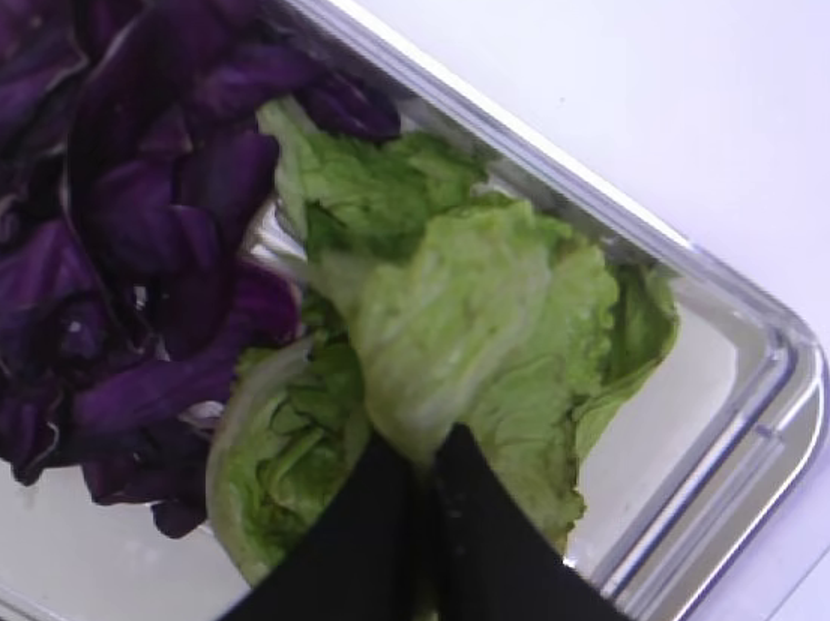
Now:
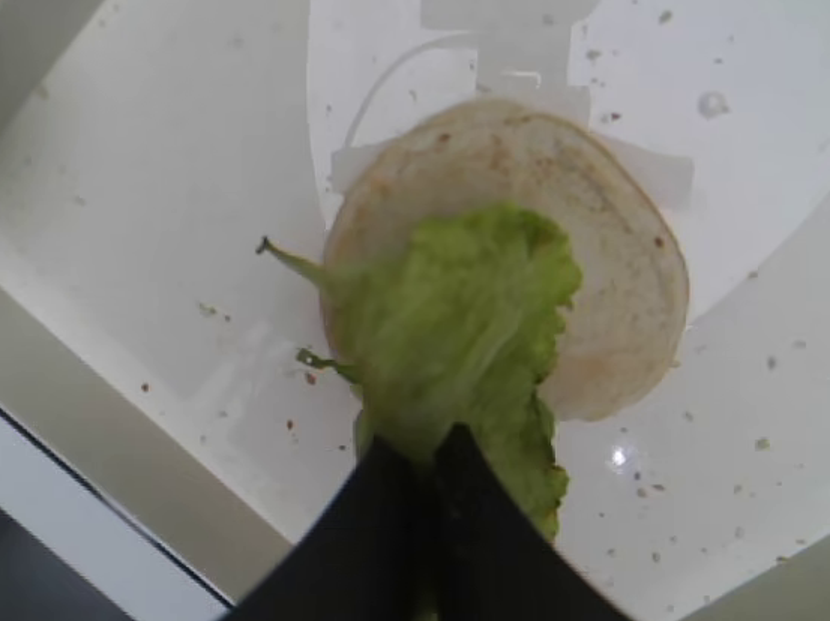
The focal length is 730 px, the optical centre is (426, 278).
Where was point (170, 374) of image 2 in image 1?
out of view
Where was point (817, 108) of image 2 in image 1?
[130, 620]
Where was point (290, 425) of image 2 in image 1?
out of view
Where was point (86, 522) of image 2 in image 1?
out of view
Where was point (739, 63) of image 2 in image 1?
[55, 602]
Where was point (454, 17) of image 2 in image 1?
out of view
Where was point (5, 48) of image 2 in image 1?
out of view
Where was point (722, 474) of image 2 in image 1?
out of view
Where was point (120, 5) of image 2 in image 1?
out of view
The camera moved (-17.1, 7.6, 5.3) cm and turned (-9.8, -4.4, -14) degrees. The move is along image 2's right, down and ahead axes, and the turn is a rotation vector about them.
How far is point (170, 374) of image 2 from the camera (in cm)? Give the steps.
Match in image 1: out of view, so can't triangulate
Depth ≈ 21.5 cm
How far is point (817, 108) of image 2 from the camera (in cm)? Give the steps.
Match in image 1: (130, 620)
Lens distortion: small
Corrected for the turn = (130, 620) rotated by (9.8, 4.4, 14) degrees = (154, 405)
Shift in x = 154 - 817 = -663 px
Pixels from centre = 154 - 426 = -272 px
Depth = (focal length * move right - pixels from centre * move ahead) / shift = (730 * (-17.1) - (-272) * 5.3) / (-663) = (-12483 - (-1441.6)) / (-663) = -11041.4 / (-663) = 16.7 cm
